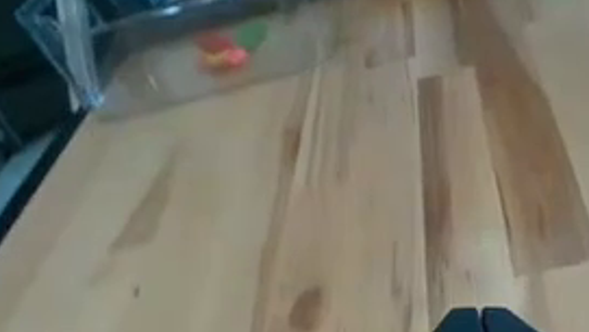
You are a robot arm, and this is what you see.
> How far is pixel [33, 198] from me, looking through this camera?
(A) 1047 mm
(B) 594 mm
(B) 594 mm
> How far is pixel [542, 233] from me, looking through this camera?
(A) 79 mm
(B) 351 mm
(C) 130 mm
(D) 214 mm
(B) 351 mm
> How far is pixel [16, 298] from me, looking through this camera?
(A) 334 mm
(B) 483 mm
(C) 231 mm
(B) 483 mm
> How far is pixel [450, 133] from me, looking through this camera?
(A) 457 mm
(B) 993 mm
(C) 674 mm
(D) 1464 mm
(A) 457 mm
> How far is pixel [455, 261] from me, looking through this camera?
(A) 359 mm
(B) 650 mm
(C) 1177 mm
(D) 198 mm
(A) 359 mm
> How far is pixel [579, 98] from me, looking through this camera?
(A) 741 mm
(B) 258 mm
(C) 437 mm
(C) 437 mm
